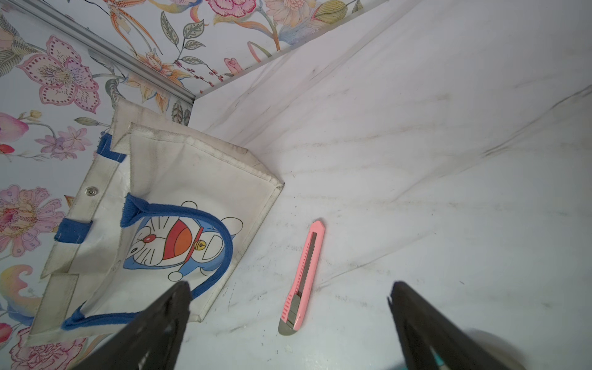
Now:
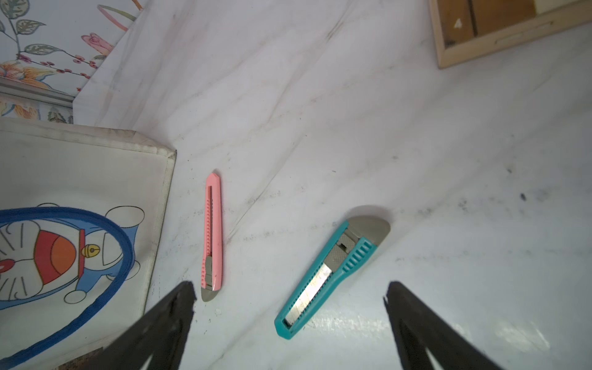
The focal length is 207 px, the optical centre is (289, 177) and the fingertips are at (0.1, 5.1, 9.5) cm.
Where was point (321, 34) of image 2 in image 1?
[477, 148]
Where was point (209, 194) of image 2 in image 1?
[312, 239]
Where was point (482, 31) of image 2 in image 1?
out of view
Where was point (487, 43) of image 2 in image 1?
out of view
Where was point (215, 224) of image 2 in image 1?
[312, 269]
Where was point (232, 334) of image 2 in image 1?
out of view
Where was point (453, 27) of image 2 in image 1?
out of view
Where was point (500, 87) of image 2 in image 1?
out of view
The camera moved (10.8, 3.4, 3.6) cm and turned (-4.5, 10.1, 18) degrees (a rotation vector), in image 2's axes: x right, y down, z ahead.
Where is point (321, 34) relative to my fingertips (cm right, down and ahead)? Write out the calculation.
Match in image 1: (477, 148)
Lens distortion: small
With the camera's turn undone = (477, 148) rotated by (4.5, -10.1, -18) degrees = (405, 90)
Disparity in x = 405 − 321 = 84 px
Pixels from centre = 405 − 289 = 116 px
Depth = (focal length × move right − pixels from centre × move ahead) ÷ disparity = (207 × 10.8 − 116 × 3.6) ÷ 84 = (2235.6 − 417.6) ÷ 84 = 1818 ÷ 84 = 21.6 cm
Right of the camera ≈ 3.4 cm
Down from the camera ≈ -13.8 cm
Offset = (right, down, depth) − fingertips = (3.4, -13.8, 21.6) − (0.1, 5.1, 9.5) = (3.3, -18.9, 12.1) cm
Would the fingertips close on that exact spot? no
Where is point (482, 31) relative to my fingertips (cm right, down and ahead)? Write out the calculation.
Match in image 1: out of view, so can't triangulate
Depth ≈ 13.0 cm
Right of the camera ≈ 12.2 cm
Down from the camera ≈ -8.5 cm
Offset = (right, down, depth) − fingertips = (12.2, -8.5, 13.0) − (0.1, 5.1, 9.5) = (12.1, -13.6, 3.5) cm
Would the fingertips close on that exact spot? no
